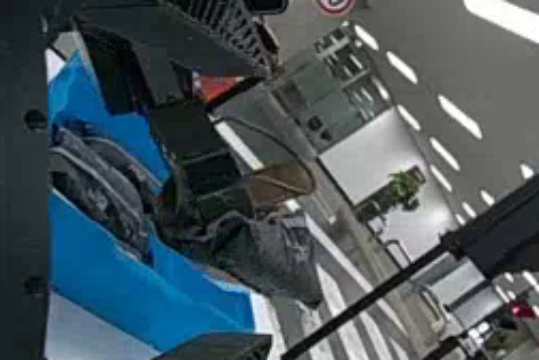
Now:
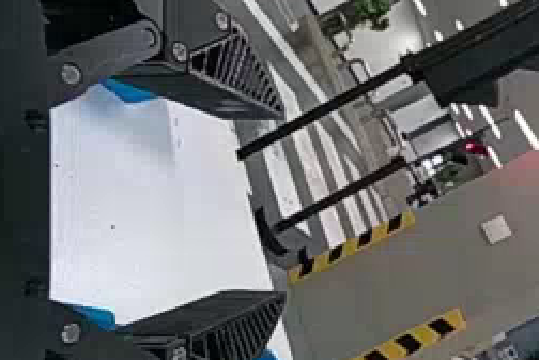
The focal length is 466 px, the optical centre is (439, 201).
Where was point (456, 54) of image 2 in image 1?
[495, 225]
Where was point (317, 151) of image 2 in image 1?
[363, 339]
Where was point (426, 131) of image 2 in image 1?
[468, 299]
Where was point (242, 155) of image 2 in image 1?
[289, 359]
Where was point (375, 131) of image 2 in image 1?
[417, 308]
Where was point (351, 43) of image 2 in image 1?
[386, 226]
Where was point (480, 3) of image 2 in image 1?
[503, 173]
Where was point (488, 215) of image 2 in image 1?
out of view
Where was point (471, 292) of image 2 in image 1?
out of view
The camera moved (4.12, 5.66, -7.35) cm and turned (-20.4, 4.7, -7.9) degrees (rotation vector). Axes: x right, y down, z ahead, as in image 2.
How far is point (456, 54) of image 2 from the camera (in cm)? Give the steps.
Match in image 1: (495, 225)
Lens distortion: small
With the camera's turn undone = (495, 225) rotated by (20.4, -4.7, 7.9) degrees = (466, 61)
Parallax in x = 466 - 456 = 10 px
Pixels from centre = 466 - 439 = 27 px
Depth = (focal length * move right - pixels from centre * move ahead) / parallax = (466 * 4.12 - 27 * (-7.35)) / 10 = (1919.92 - (-198.45)) / 10 = 2118.37 / 10 = 211.8 cm
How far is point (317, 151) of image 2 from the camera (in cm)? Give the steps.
Match in image 1: (363, 339)
Lens distortion: small
With the camera's turn undone = (363, 339) rotated by (20.4, -4.7, 7.9) degrees = (320, 156)
Parallax in y = 156 - 151 = 5 px, too small to triangulate
Depth: about 486.0 cm
